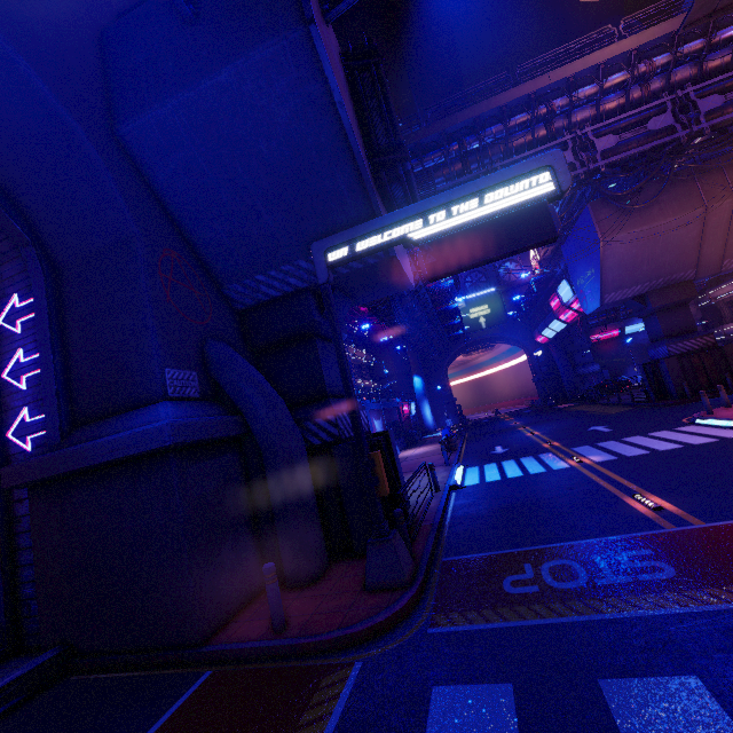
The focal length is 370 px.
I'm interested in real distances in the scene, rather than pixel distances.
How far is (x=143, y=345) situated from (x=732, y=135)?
30625mm

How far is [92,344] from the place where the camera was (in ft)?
27.1

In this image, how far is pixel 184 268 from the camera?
30.5 feet

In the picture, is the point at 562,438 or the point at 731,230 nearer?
the point at 562,438

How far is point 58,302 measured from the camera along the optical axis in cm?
866

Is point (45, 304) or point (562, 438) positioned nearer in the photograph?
point (45, 304)

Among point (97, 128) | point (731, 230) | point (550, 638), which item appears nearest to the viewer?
point (550, 638)

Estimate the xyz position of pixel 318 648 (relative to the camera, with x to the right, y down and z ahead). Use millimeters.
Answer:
(-734, 4360, 5660)

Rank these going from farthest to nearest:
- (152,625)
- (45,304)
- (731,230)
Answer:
(731,230) > (45,304) > (152,625)

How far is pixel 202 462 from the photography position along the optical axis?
753 cm

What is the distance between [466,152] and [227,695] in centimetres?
2582

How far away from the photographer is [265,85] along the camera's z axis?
760 centimetres

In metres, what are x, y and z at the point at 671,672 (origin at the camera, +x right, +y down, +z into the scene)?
(3.20, 3.21, 3.85)

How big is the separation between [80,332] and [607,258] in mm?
27877

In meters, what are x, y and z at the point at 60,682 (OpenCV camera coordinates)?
(-5.59, 5.76, 6.69)

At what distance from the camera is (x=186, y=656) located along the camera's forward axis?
20.6ft

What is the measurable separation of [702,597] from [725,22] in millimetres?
28359

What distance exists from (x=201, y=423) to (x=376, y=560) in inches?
173

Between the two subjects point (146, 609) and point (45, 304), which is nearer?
point (146, 609)

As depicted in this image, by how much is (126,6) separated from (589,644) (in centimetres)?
1695

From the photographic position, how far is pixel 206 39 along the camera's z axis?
303 inches

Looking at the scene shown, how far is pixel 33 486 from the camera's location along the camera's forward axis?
25.5 feet

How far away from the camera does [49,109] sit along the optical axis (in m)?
7.17
